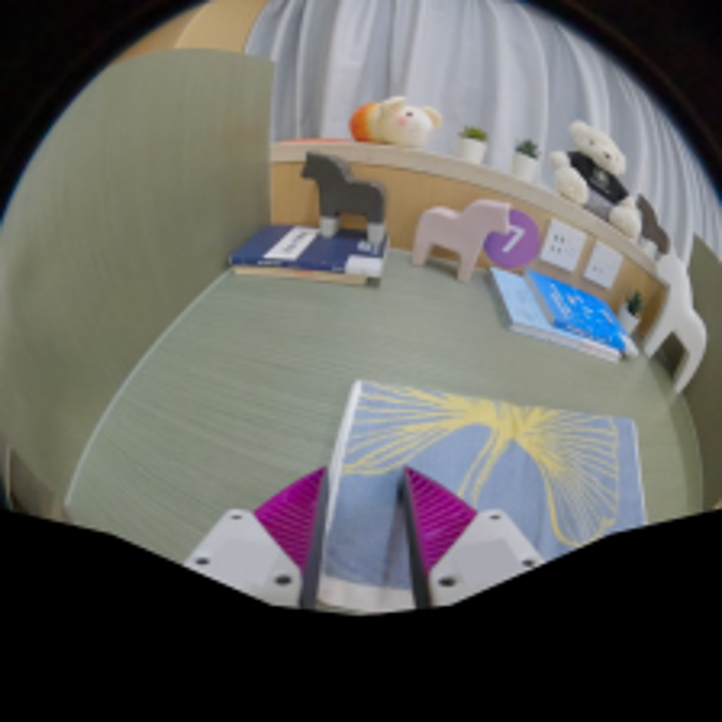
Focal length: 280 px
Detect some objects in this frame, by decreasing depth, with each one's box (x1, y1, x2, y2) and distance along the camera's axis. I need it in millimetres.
- purple round sign: [483, 210, 542, 268], 429 mm
- small potted plant: [458, 126, 487, 164], 412 mm
- dark blue book: [229, 226, 387, 284], 395 mm
- white wall socket: [538, 219, 587, 271], 389 mm
- pink horse figurine: [413, 200, 509, 284], 381 mm
- dark gray horse figurine: [303, 151, 387, 248], 376 mm
- bright blue book: [525, 271, 625, 351], 375 mm
- small potted plant: [512, 139, 538, 184], 360 mm
- light blue book: [490, 268, 619, 361], 357 mm
- blue book with yellow flower: [319, 380, 645, 612], 182 mm

